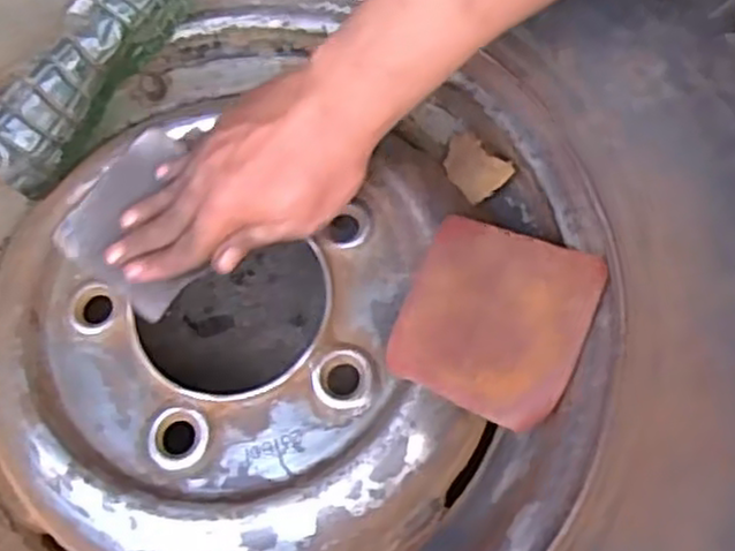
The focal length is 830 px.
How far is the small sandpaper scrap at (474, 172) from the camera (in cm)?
54.2
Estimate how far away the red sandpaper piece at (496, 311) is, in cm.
46.6
